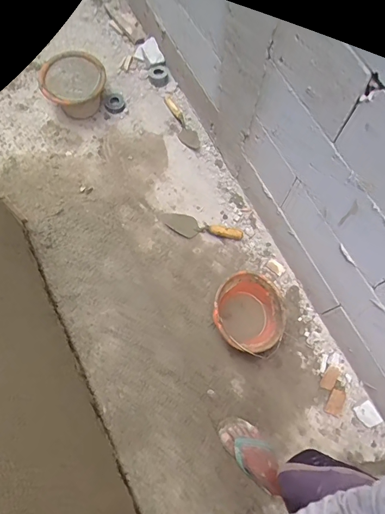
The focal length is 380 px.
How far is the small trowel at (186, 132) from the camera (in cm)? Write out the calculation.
Endpoints: (164, 98), (199, 148)
True size ~ 26.2 cm
Apparent size = sqrt((199 - 164)**2 + (148 - 98)**2) = 61 px
Depth = focal length * true size / apparent size = 380 * 26.2 / 61 = 163.2 cm
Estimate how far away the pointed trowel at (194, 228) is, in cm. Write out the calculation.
Endpoints: (159, 217), (241, 240)
True size ~ 32.6 cm
Apparent size = sqrt((241 - 159)**2 + (240 - 217)**2) = 85 px
Depth = focal length * true size / apparent size = 380 * 32.6 / 85 = 145.7 cm
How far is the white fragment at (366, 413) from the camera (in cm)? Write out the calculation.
Endpoints: (360, 404), (374, 426)
True size ~ 8.9 cm
Apparent size = sqrt((374 - 360)**2 + (426 - 404)**2) = 26 px
Depth = focal length * true size / apparent size = 380 * 8.9 / 26 = 130.1 cm
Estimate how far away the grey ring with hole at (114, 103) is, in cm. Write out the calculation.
Endpoints: (104, 103), (125, 103)
True size ~ 9.4 cm
Apparent size = 125 - 104 = 21 px
Depth = focal length * true size / apparent size = 380 * 9.4 / 21 = 170.1 cm
